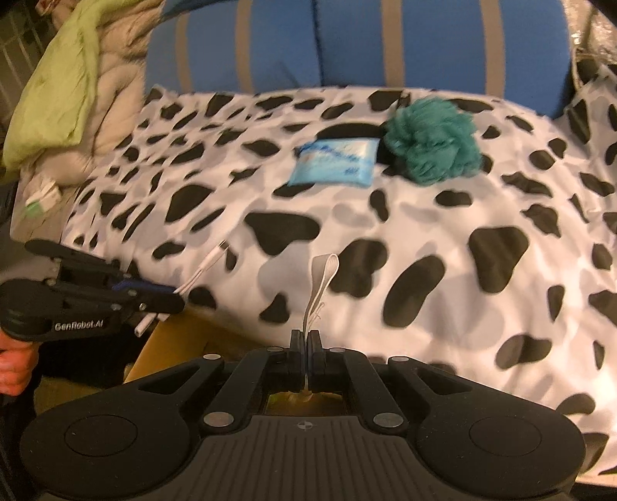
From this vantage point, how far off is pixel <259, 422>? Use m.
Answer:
0.057 m.
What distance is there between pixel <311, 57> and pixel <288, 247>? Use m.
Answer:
0.544 m.
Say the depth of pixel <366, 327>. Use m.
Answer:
0.277 m.
